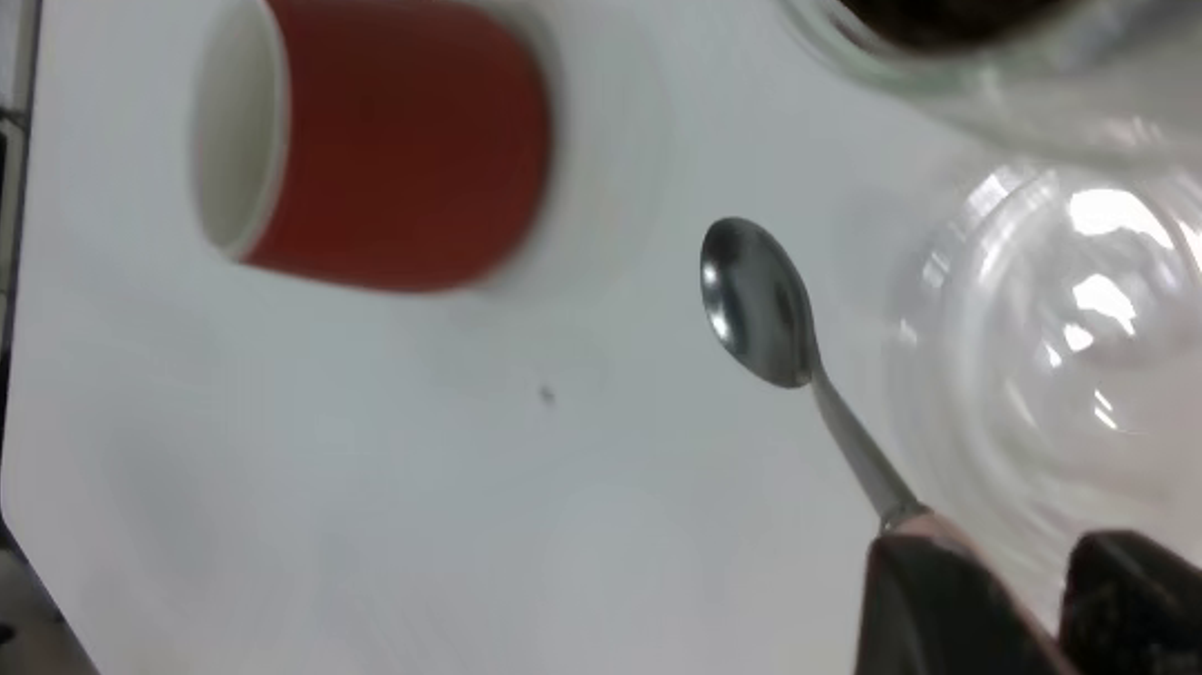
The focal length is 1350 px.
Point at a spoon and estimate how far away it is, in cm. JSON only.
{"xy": [759, 304], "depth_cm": 20.1}
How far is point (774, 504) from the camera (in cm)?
32.1
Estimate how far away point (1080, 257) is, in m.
0.255
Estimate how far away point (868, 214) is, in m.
0.300
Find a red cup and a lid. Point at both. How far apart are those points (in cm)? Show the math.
Red cup: pixel (375, 130), depth ≈ 36.6 cm
Lid: pixel (1069, 339), depth ≈ 25.7 cm
Difference across the image ≈ 14.7 cm
Depth difference = 36.6 − 25.7 = 10.9 cm
Straight-line distance = √(difference across the image² + depth difference²) = √(14.7² + 10.9²) = 18.3 cm
